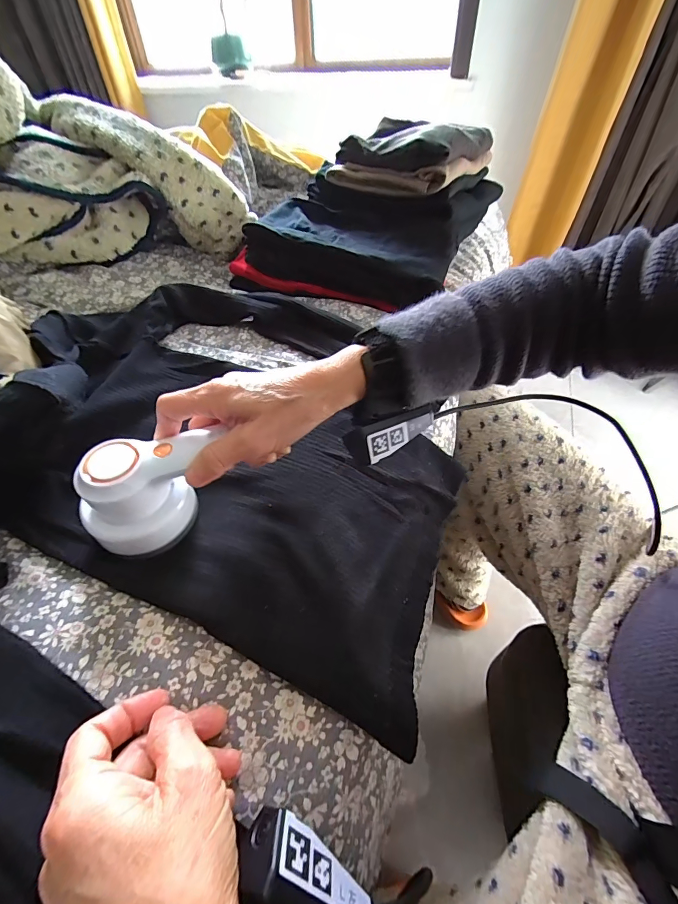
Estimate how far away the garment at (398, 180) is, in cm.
65.4
